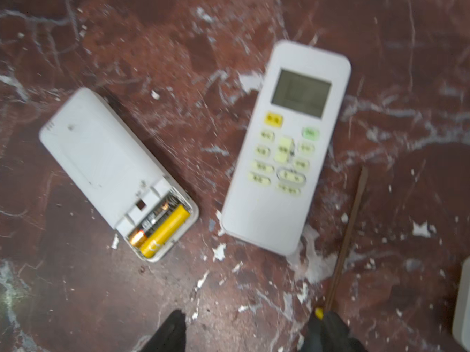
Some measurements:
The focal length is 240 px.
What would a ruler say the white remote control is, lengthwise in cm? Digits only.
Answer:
13.1
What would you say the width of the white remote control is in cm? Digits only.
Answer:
5.5
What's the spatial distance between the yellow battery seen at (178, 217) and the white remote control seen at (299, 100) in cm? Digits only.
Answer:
11.4
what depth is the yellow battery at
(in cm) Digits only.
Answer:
16.8
